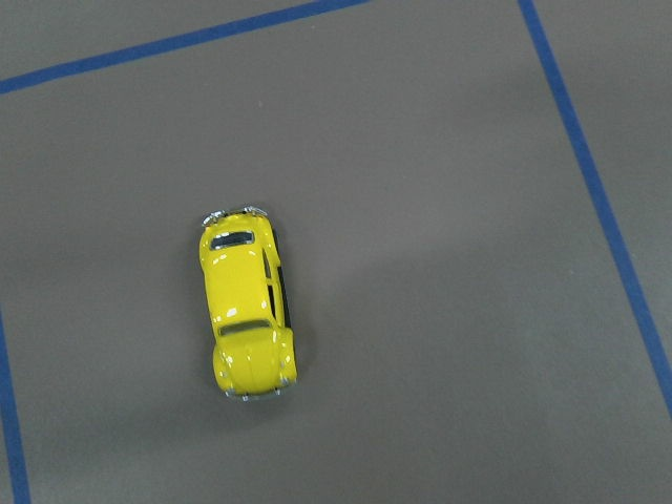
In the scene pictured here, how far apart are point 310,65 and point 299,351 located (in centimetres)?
20.3

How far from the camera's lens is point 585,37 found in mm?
351

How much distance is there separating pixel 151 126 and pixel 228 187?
0.239 ft

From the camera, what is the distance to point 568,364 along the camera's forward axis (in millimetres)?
313

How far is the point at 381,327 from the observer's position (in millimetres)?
320

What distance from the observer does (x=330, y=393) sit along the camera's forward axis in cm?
31.4

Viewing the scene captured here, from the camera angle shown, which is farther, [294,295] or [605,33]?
[605,33]

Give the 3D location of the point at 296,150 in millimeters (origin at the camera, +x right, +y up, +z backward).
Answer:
(-28, 70, -341)

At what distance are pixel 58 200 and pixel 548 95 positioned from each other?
0.354 m

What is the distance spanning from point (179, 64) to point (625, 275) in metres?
0.344

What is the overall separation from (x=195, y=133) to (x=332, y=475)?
0.815 feet

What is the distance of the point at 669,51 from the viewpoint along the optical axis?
0.347 m

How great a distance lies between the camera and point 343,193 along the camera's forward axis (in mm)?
335

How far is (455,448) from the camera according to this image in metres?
0.307

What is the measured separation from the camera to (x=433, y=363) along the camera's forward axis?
0.315 metres

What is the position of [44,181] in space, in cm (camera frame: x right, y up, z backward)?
(-20.6, 4.9, -34.2)

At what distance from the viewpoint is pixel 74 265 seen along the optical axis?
0.331m

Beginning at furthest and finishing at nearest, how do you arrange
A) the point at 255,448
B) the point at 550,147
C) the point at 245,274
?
the point at 550,147 > the point at 255,448 > the point at 245,274

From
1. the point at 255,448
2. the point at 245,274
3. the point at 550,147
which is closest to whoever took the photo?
the point at 245,274

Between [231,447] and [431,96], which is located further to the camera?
[431,96]

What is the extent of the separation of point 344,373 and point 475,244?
12.3 cm

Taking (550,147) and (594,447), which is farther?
(550,147)

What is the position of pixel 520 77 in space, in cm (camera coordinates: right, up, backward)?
(13.2, 12.4, -34.7)
